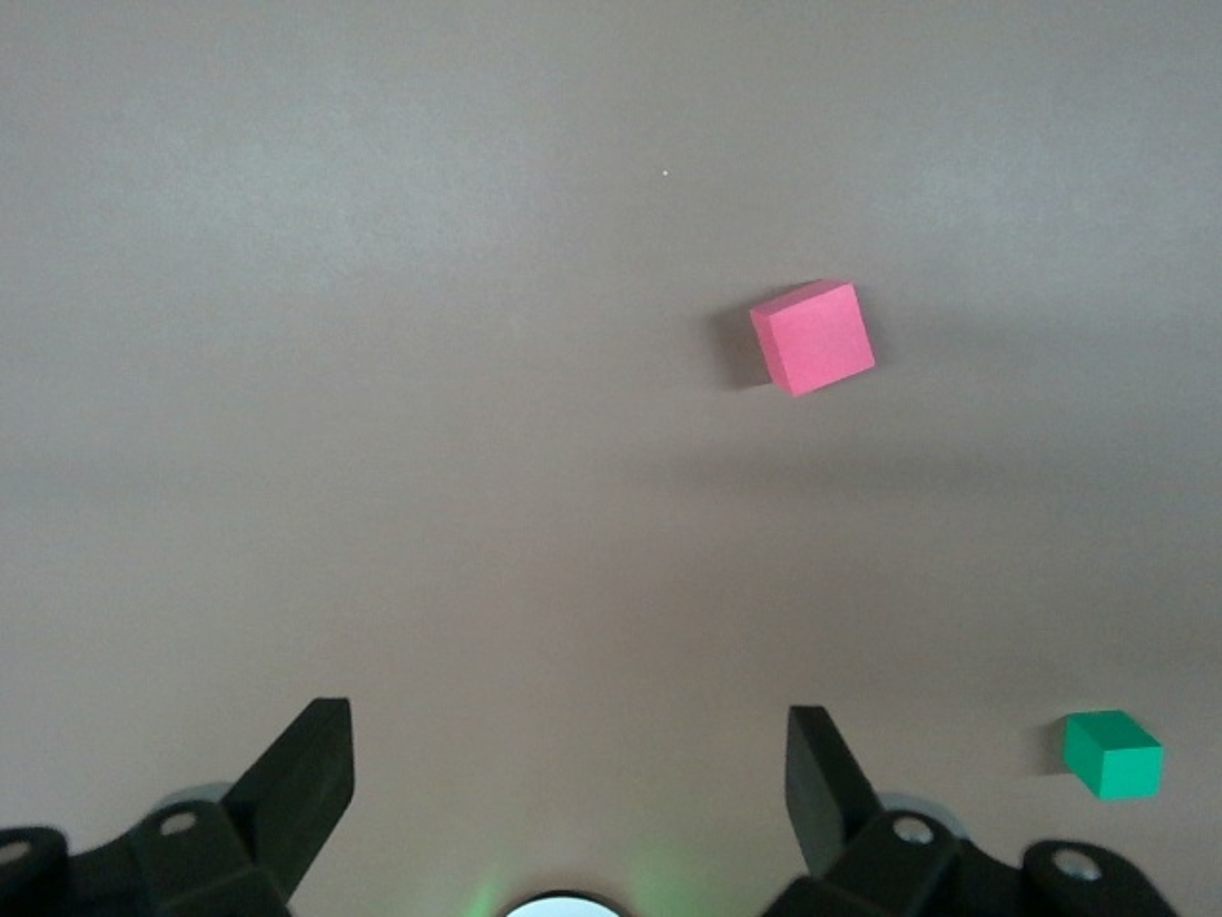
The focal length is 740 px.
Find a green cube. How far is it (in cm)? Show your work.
Location: (1114, 753)
Edges: (1113, 711), (1113, 799)
Size in pixels = 799 - 711 = 88 px
Actual size ≈ 7.3 cm
Depth = focal length * actual size / size in pixels = 740 * 7.3 / 88 = 61.4 cm
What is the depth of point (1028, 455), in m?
0.579
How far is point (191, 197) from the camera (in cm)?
51.2
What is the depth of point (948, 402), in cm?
56.5
